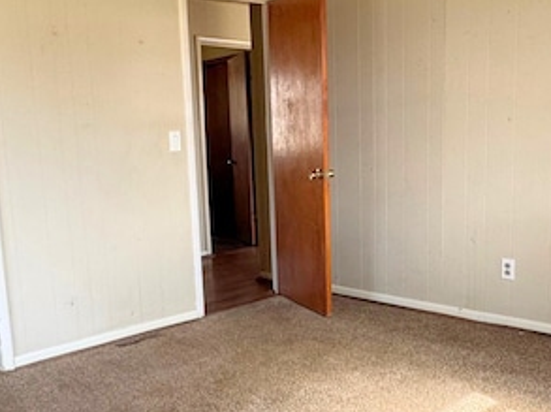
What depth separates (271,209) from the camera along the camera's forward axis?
4560 mm

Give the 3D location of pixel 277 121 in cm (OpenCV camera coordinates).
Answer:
(0, -58, 430)

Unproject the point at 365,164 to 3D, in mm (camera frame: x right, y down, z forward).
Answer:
(601, -271, 4216)

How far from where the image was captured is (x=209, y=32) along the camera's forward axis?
6008 mm

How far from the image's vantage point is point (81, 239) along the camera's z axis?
11.2 ft

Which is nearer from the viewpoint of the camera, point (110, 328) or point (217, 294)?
point (110, 328)

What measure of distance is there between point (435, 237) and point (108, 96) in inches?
85.2

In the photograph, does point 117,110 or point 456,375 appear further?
point 117,110

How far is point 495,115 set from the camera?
3.56 metres

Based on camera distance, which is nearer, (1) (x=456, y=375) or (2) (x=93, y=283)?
(1) (x=456, y=375)

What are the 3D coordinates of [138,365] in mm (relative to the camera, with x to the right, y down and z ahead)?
(-727, 844, 3134)

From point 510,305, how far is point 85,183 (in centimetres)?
254

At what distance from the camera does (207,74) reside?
6.92 metres

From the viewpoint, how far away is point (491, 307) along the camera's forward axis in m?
3.69

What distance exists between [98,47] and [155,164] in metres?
0.74

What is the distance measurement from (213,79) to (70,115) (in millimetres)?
3669

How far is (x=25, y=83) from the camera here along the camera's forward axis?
124 inches

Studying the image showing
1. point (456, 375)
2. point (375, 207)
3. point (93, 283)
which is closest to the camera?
point (456, 375)

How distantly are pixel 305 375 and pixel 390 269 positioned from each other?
140cm

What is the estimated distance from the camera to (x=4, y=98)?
309cm

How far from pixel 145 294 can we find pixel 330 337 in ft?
3.80

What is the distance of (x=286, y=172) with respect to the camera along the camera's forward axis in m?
4.21

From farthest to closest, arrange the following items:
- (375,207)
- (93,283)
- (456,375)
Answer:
(375,207) → (93,283) → (456,375)
